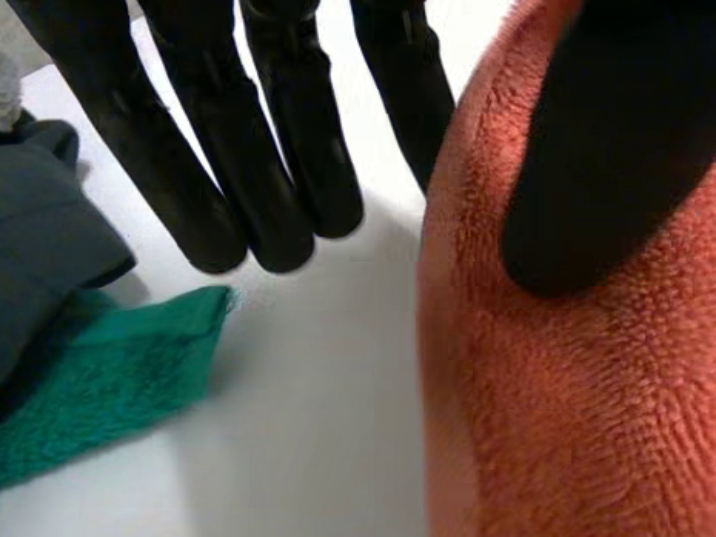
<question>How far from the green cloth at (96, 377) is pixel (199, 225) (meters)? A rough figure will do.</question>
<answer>0.07 meters</answer>
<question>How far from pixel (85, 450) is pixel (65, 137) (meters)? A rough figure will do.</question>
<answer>0.18 meters</answer>
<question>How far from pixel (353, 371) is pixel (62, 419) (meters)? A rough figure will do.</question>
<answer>0.08 meters</answer>
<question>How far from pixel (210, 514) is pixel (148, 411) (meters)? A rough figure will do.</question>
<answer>0.03 meters</answer>
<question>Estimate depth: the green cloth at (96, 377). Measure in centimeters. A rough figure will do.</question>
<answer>16 centimeters</answer>
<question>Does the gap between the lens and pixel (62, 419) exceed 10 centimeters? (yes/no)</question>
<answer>yes</answer>
